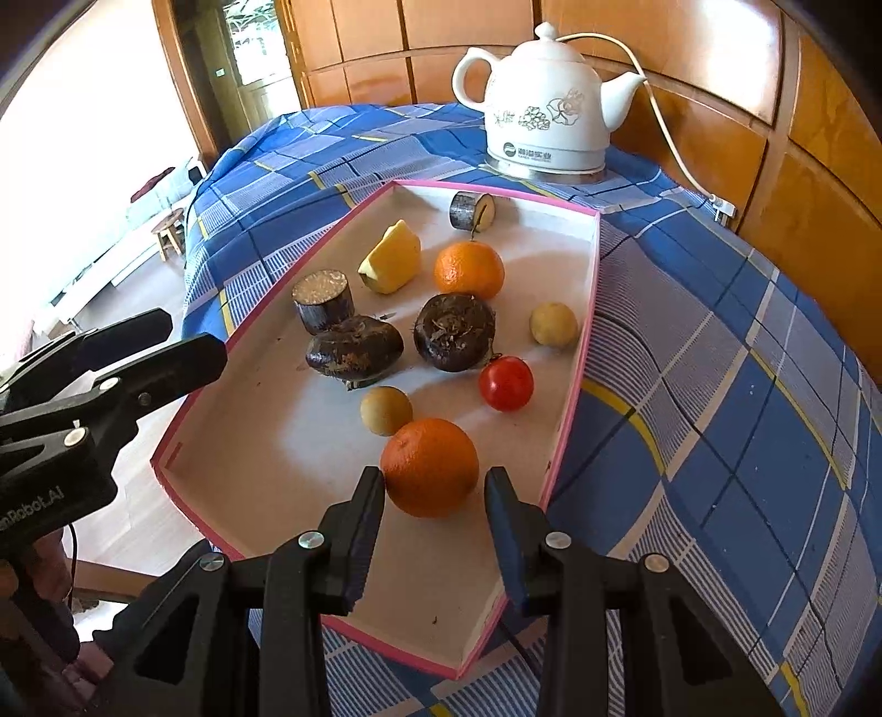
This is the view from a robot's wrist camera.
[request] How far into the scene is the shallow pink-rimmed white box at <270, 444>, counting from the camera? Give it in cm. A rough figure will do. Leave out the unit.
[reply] 17
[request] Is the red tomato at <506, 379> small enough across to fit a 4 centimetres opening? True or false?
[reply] true
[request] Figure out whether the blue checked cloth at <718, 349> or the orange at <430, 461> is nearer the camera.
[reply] orange
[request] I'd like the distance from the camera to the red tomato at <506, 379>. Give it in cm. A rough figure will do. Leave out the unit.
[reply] 15
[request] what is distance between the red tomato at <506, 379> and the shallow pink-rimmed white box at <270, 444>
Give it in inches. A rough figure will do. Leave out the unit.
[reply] 5
